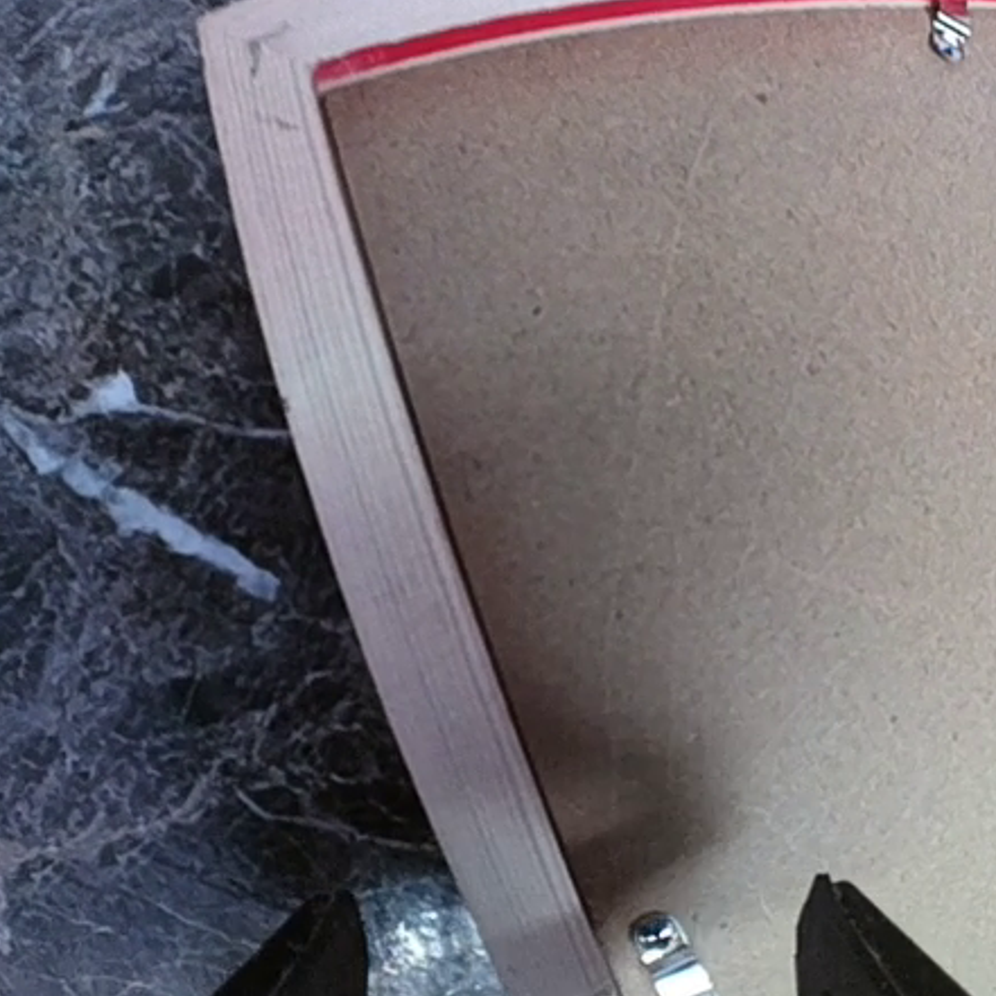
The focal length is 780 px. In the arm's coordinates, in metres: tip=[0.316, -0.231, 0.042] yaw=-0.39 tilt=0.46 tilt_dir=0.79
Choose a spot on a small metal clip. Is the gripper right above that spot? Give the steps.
Small metal clip: pixel (658, 936)
Where the gripper would land: (559, 871)
Gap right in the picture: about 0.018 m
Gap up in the picture: about -0.017 m
Picture right, in the arm's axes = (cos(yaw), sin(yaw)) = (cos(-0.39), sin(-0.39)) = (0.925, -0.380)
Picture up, in the arm's axes = (-sin(yaw), cos(yaw)) = (0.380, 0.925)
Move = gap right * picture right + gap up * picture up = 0.018 * (0.925, -0.380) + (-0.017) * (0.380, 0.925) = (0.010, -0.023) m
New position = tip + move = (0.316, -0.231) + (0.010, -0.023) = (0.326, -0.254) m
Distance to move = sqrt(0.010^2 + (-0.023)^2) = 0.025 m
Lined up (within 0.02 m)? 0.025 >= 0.02, so no
